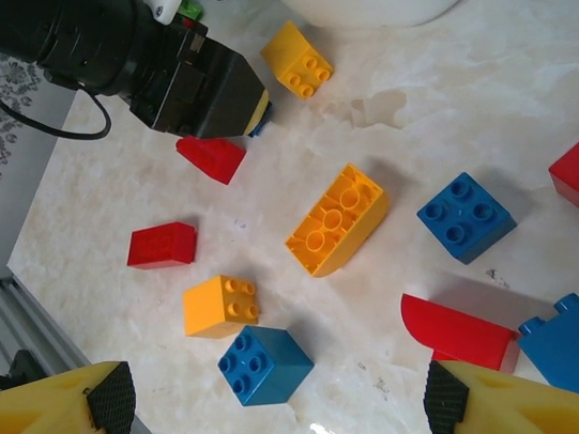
The spot at pixel (172, 376) further away than the spot at pixel (544, 91)?
Answer: yes
what is distance of the spot at pixel (35, 396) to the camera
Measure in inches. Just the number.
Answer: 2.8
Can you estimate how far the spot at pixel (544, 91) is from the spot at pixel (450, 1)? Measure in inches. Just the number.
Answer: 3.2
Find the depth of the spot at pixel (35, 200). Measure in inches. Just the number.
Answer: 23.3
How far is the spot at pixel (450, 1) from me, looking through this camera? Measure in inches. Just the number.
Answer: 10.0
Find the distance between the spot at pixel (204, 404) and the camera. Measure in inches. Just the number.
Answer: 11.6
I'd like to know the distance between the spot at pixel (172, 376) and the spot at pixel (273, 220). Measure in inches. Just the number.
Answer: 5.7
Tell me the distance between the spot at pixel (35, 200) and the spot at pixel (35, 396). Measure in inches. Just the number.
Answer: 24.2
